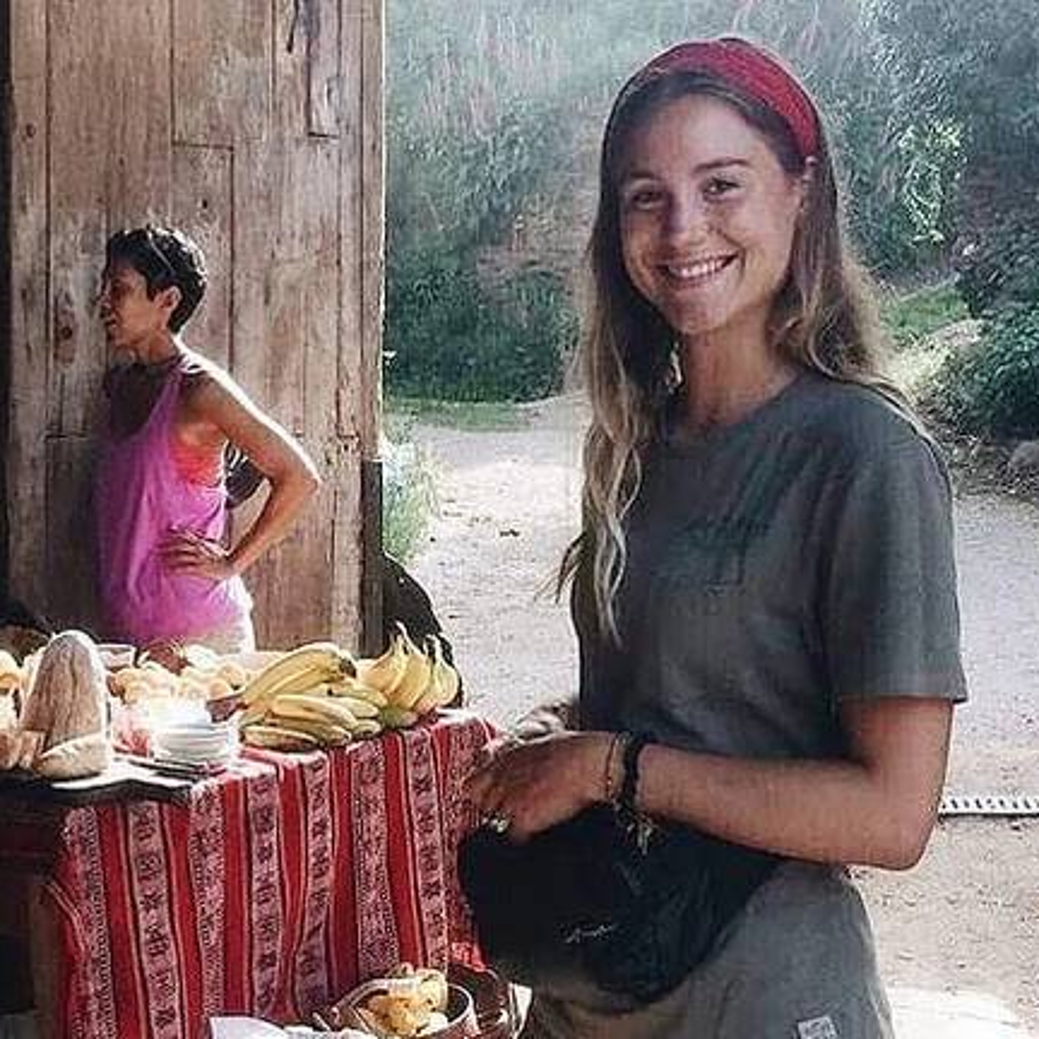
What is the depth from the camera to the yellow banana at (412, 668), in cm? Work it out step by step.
Opposite edges: (407, 636), (398, 708)
Real size across the line of sight ≈ 14.9 cm
Apparent size = √((407 − 398)² + (708 − 636)²) = 73 px
Focal length ≈ 1900 px
Depth = focal length × real size ÷ apparent size = 1900 × 14.9 ÷ 73 = 387.8 cm
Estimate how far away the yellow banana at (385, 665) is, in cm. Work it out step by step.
Opposite edges: (362, 682), (406, 643)
Real size across the line of sight ≈ 12.3 cm
Apparent size = √((406 − 362)² + (682 − 643)²) = 59 px
Depth = focal length × real size ÷ apparent size = 1900 × 12.3 ÷ 59 = 396.1 cm
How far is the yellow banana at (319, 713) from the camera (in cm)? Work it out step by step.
Opposite edges: (269, 704), (359, 720)
Real size across the line of sight ≈ 17.7 cm
Apparent size = √((359 − 269)² + (720 − 704)²) = 91 px
Depth = focal length × real size ÷ apparent size = 1900 × 17.7 ÷ 91 = 369.6 cm
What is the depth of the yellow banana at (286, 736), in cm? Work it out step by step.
Opposite edges: (242, 734), (320, 744)
Real size across the line of sight ≈ 15.1 cm
Apparent size = √((320 − 242)² + (744 − 734)²) = 79 px
Depth = focal length × real size ÷ apparent size = 1900 × 15.1 ÷ 79 = 363.2 cm
